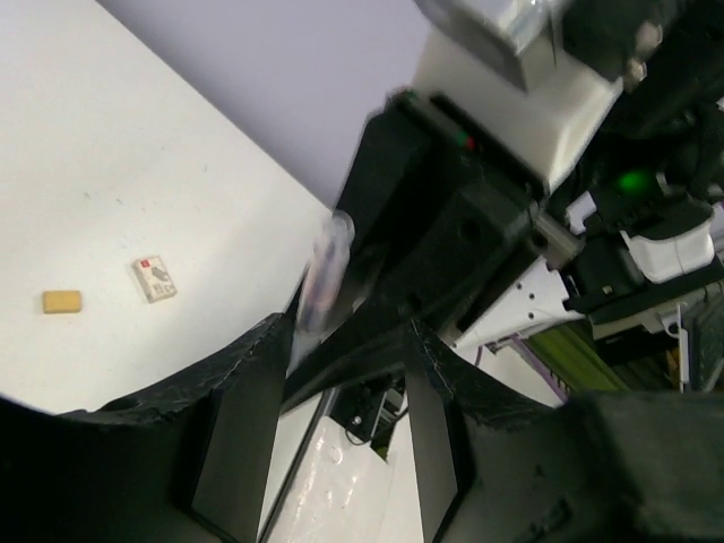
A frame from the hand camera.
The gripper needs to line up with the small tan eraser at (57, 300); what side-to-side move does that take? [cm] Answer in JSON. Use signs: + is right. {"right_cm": -32.0}
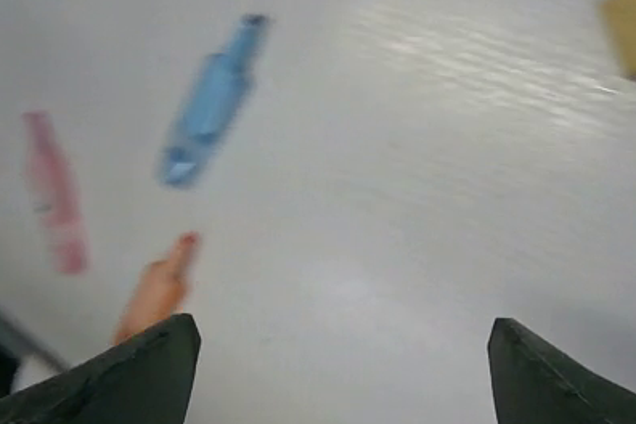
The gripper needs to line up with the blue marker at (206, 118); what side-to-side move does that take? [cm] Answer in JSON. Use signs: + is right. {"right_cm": -8.4}
